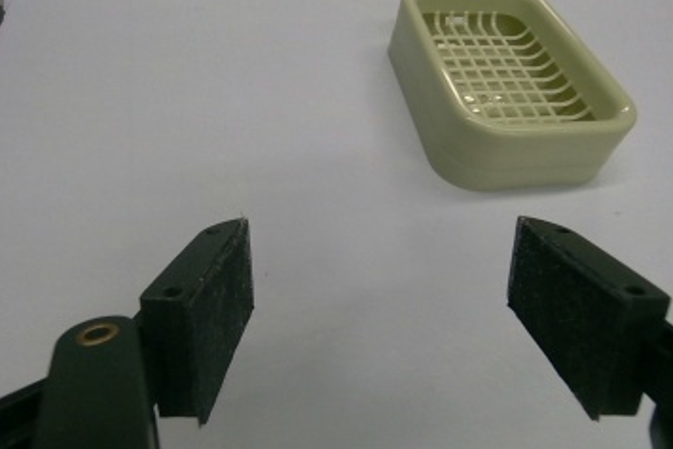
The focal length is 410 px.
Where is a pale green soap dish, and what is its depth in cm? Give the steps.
Pixel: (522, 108)
Endpoints: (402, 91), (622, 91)
Span in the image = 622 − 402 = 220 px
True span ≈ 10.0 cm
Depth = focal length × true span ÷ span in the image = 410 × 10.0 ÷ 220 = 18.6 cm
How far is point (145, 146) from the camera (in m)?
0.185
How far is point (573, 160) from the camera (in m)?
0.181
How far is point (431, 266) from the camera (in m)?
0.162
